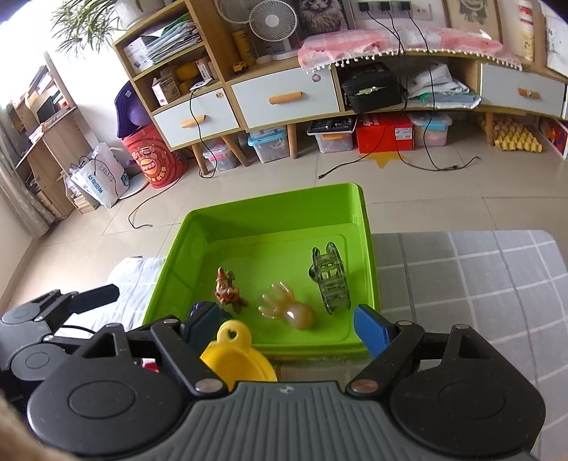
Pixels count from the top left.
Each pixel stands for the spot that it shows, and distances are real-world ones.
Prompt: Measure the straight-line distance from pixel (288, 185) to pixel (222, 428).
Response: 977 mm

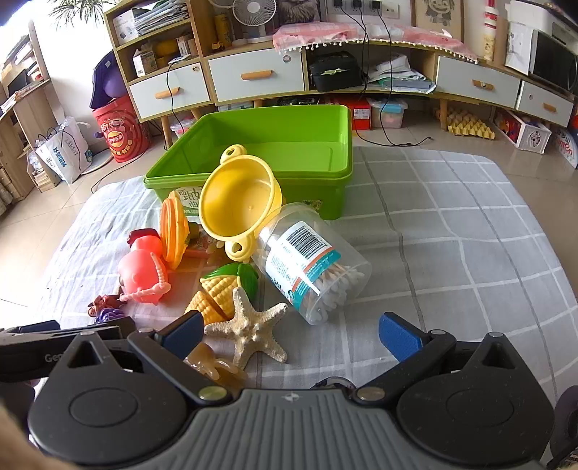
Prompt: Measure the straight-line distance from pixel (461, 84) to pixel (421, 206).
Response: 985 mm

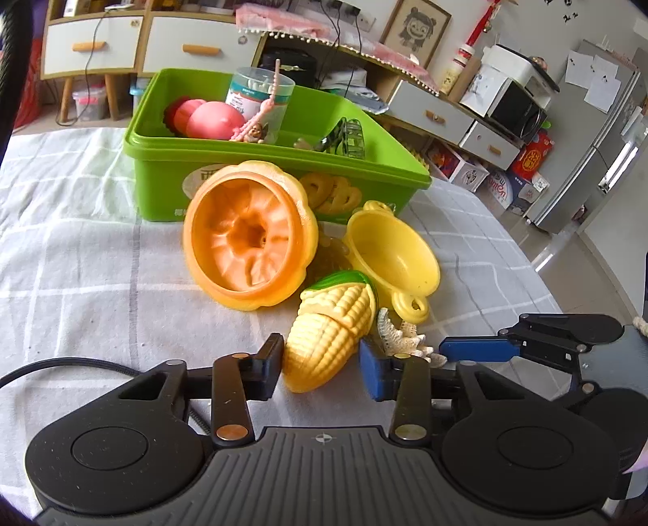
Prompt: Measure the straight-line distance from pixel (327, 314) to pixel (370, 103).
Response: 1102 mm

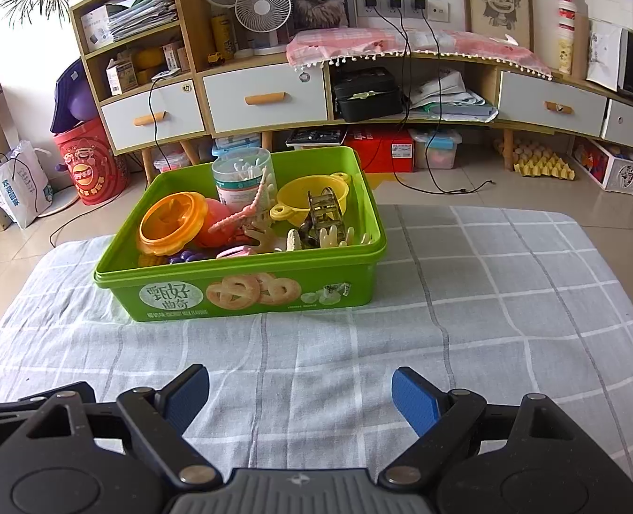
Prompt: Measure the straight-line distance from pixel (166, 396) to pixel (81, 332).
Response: 278 mm

